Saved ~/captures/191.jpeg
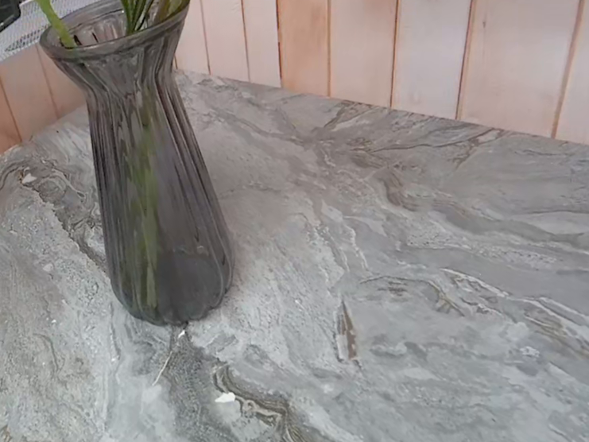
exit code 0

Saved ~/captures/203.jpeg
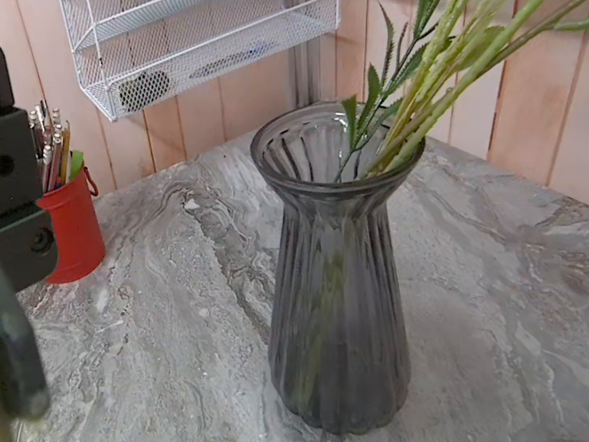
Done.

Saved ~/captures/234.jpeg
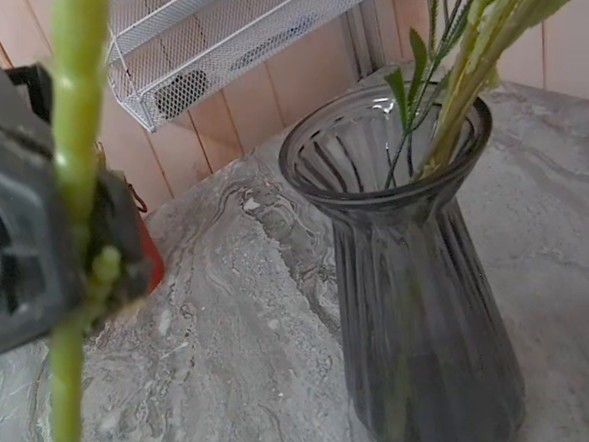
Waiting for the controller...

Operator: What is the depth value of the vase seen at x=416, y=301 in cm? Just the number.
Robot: 33.7
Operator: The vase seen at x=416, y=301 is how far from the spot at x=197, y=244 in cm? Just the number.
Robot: 34.3
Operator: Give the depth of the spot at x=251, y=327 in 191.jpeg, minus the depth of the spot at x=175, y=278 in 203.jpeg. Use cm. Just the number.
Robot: -17.1
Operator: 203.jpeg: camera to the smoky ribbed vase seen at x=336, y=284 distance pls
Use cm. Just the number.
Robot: 37.8
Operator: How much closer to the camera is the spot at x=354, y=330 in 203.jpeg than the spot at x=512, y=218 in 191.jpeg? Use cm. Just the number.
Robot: 10.0
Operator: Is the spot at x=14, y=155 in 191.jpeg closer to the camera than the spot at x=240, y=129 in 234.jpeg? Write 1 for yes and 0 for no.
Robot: 1
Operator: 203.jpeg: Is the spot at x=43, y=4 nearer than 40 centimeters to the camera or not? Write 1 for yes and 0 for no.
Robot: 0
